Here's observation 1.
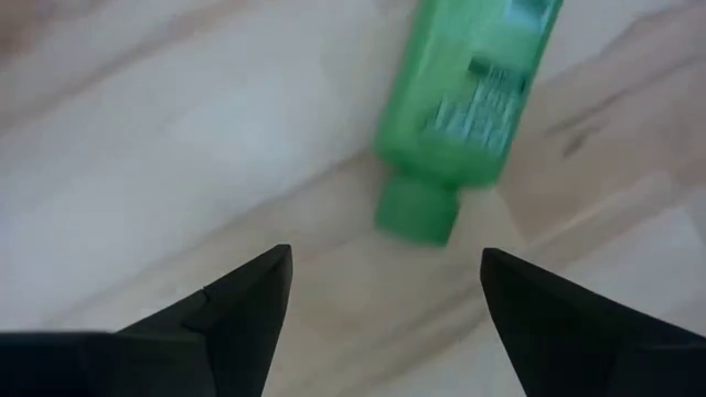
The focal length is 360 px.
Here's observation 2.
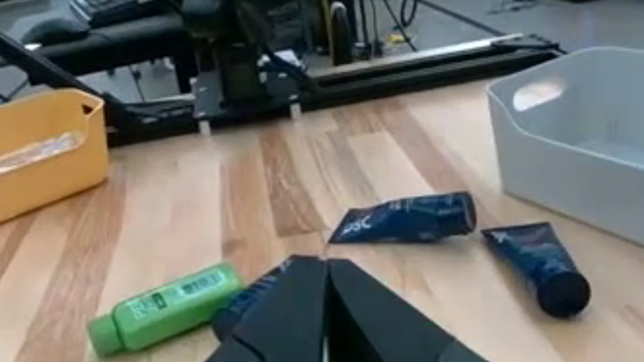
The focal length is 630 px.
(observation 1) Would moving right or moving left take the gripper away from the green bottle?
left
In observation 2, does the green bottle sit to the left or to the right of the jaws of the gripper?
left
